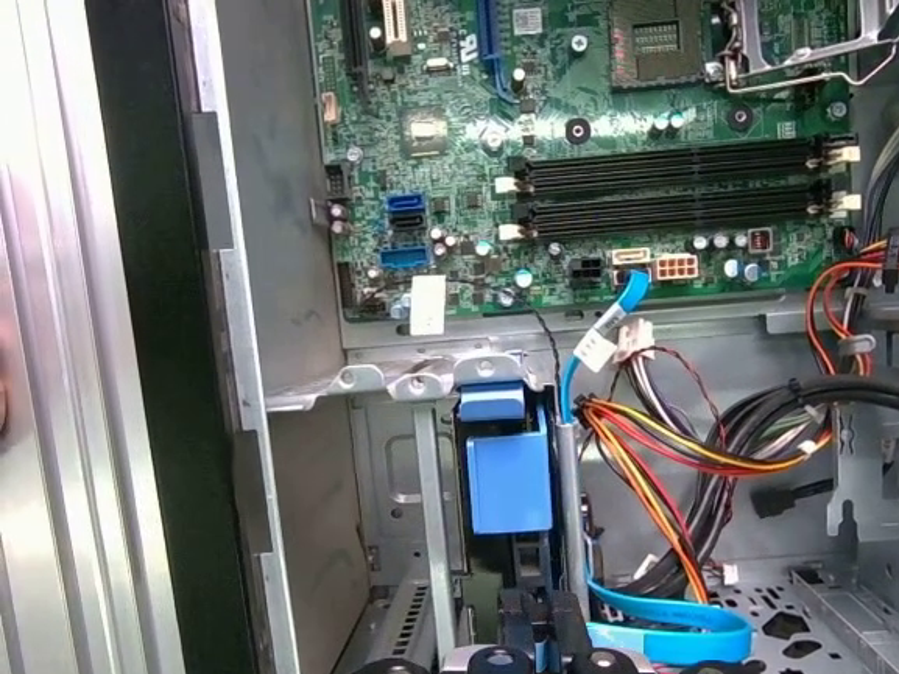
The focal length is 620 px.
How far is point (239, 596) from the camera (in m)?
0.153
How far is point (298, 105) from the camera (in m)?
0.270
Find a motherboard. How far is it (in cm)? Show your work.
Position in the image: (527, 151)
Endpoints: (324, 160), (854, 160)
Apparent span = 854 - 324 = 530 px
Real span: about 24.1 cm
Distance = focal length * real span / apparent span = 620 * 24.1 / 530 = 28.2 cm
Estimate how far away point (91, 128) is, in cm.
31.4
